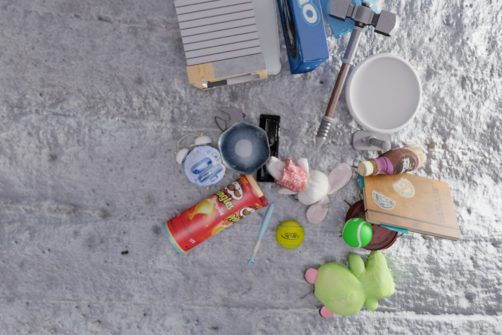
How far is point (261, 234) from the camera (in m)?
1.04
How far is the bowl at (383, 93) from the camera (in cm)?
104.4
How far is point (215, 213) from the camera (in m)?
0.95
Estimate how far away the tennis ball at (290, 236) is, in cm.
103.9
